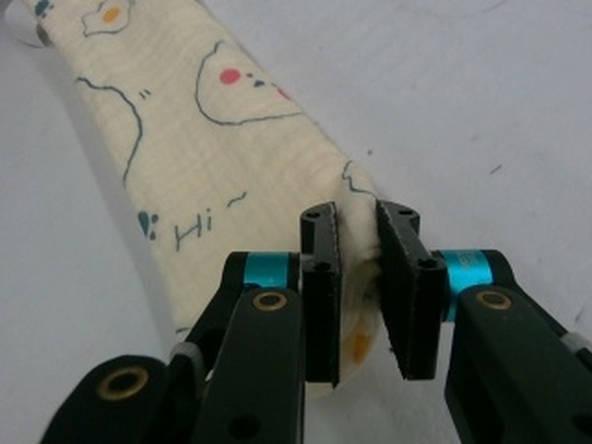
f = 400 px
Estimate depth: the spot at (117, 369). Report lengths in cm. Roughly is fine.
6 cm.
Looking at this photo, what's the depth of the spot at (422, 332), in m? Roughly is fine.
0.07 m.
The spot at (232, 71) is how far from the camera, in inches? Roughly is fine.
6 in.
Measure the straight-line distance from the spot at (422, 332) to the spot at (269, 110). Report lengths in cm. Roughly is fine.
8 cm.
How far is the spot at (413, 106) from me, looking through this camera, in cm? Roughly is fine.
15 cm.
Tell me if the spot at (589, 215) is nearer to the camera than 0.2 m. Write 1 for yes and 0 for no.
1
